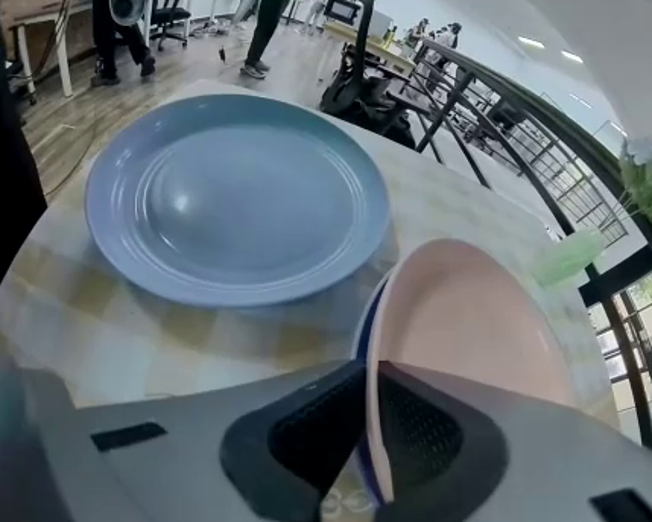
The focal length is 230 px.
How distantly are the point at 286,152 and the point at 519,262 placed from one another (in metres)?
0.378

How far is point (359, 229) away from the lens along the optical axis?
7.76 inches

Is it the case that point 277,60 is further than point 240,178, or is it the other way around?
point 277,60

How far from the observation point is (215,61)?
2.019 meters

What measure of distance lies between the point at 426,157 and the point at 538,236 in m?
0.320

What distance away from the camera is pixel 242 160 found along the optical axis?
22.2 cm

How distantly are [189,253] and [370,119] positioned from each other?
3.964ft

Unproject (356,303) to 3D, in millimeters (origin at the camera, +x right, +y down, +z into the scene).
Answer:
(23, 33, 176)

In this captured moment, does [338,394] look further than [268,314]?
No

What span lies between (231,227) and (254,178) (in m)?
0.062

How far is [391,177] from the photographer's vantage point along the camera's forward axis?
0.294 meters

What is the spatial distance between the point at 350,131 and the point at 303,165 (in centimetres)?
14.9

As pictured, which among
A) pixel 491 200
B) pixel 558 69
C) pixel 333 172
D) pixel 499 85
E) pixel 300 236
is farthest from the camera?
pixel 558 69

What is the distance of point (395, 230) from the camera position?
9.39 inches

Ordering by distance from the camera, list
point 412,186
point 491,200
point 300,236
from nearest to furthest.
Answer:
point 300,236
point 412,186
point 491,200

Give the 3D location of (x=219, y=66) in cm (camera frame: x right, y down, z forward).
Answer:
(-125.5, -204.7, 197.9)

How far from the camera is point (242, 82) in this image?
1893 millimetres

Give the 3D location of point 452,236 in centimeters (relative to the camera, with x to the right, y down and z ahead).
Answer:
(16.2, -3.1, 26.6)

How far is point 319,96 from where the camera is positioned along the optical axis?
2172mm

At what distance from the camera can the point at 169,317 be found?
13.6 centimetres

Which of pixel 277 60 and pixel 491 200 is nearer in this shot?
pixel 491 200

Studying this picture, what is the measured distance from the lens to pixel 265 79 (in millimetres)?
2044

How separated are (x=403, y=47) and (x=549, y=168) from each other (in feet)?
11.619
